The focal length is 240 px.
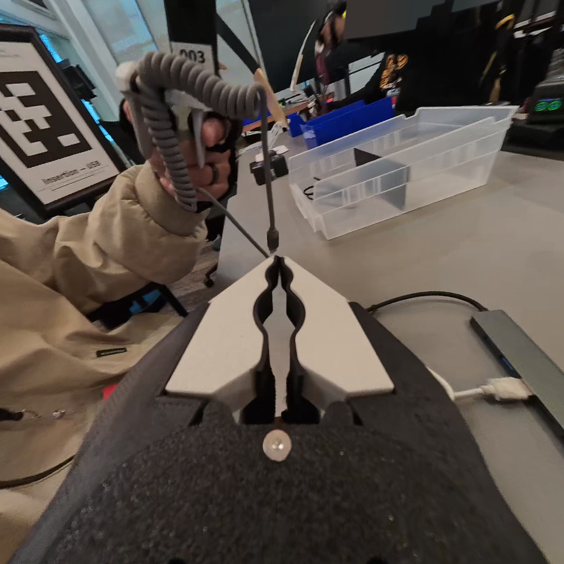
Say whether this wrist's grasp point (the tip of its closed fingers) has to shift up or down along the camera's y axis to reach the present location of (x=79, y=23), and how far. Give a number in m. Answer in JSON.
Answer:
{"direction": "up", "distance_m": 3.704}

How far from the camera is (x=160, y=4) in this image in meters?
3.569

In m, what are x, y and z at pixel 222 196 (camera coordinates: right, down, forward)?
(-0.072, -0.104, 0.288)

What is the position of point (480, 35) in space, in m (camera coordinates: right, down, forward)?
(0.749, -0.933, 0.895)

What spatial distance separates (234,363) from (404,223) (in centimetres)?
38.1

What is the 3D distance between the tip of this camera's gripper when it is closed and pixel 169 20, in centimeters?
25.3

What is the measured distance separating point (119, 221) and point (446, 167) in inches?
18.68

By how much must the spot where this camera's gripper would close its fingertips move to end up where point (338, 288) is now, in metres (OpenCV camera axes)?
(0.074, 0.023, 0.153)

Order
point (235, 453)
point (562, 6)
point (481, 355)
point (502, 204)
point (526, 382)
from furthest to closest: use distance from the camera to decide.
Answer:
point (562, 6), point (502, 204), point (481, 355), point (526, 382), point (235, 453)

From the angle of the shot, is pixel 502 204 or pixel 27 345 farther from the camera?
pixel 502 204

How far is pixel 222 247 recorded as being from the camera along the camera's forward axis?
0.509 m

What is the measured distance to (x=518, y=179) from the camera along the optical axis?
366 mm

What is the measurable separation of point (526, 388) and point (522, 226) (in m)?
0.225

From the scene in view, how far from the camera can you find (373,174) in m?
0.335

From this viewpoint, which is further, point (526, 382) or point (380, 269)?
point (380, 269)

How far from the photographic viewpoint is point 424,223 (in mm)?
352

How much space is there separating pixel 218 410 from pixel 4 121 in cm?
72.3

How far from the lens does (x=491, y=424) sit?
0.159 meters

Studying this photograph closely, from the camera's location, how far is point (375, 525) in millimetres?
40

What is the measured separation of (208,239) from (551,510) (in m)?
1.390

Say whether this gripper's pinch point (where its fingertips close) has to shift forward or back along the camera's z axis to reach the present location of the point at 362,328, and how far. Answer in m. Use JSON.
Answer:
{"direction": "back", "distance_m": 0.069}

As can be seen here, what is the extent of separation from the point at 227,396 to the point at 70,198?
0.694 metres

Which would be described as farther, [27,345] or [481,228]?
[481,228]

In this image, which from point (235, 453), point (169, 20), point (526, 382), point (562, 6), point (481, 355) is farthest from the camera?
point (562, 6)

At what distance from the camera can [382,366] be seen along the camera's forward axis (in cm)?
7.0

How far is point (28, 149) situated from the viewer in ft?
1.557

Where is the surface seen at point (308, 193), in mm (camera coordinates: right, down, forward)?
(58, -196, 523)
